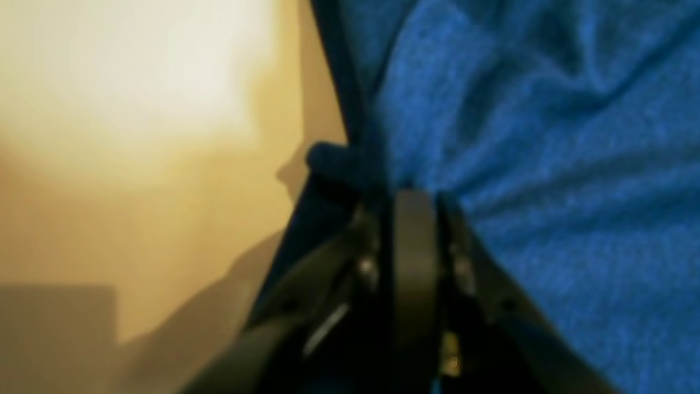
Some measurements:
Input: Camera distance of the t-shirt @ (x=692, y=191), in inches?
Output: Roughly 5 in from the viewpoint.
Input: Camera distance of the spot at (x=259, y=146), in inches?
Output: Roughly 6 in from the viewpoint.
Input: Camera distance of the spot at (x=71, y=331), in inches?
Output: Roughly 6 in from the viewpoint.
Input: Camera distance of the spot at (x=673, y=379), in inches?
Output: Roughly 5 in from the viewpoint.
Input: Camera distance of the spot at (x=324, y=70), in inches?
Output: Roughly 6 in from the viewpoint.
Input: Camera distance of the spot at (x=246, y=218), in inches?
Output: Roughly 6 in from the viewpoint.
